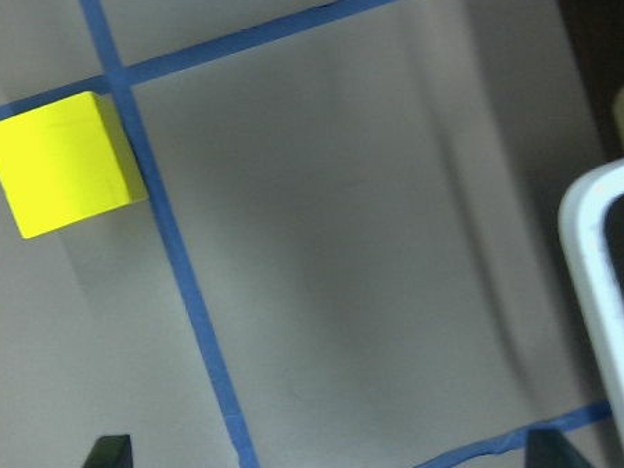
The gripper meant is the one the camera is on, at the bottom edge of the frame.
Input: Ignoring left-right and up-down, how far ahead of the fingers along the approach axis is the white bent handle at (590,198)?
Output: About 30 mm
Input: I want to point straight at the white bent handle at (590,198). In my camera view, up or down?
Output: Up
Input: How far left/right must the TCP travel to sit in line with the white bent handle at (590,198)?
Output: Right by 77 mm
